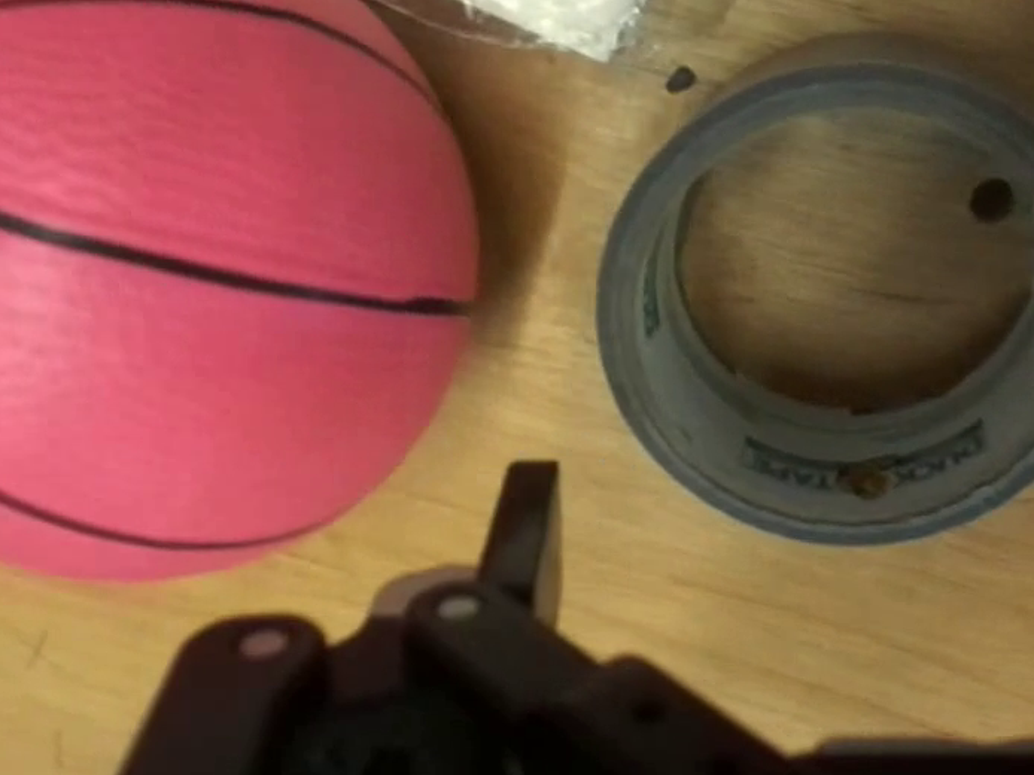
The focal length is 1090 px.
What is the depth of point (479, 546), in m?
0.28
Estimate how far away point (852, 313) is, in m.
0.24
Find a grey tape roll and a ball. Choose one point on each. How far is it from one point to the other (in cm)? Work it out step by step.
Grey tape roll: at (832, 474), depth ~ 22.2 cm
Ball: at (110, 225), depth ~ 15.8 cm
Difference across the image ~ 12.3 cm
Depth difference = 22.2 - 15.8 = 6.4 cm
Distance = sqrt(difference across the image**2 + depth difference**2) = sqrt(12.3**2 + 6.4**2) = 13.9 cm
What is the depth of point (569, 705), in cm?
9.2
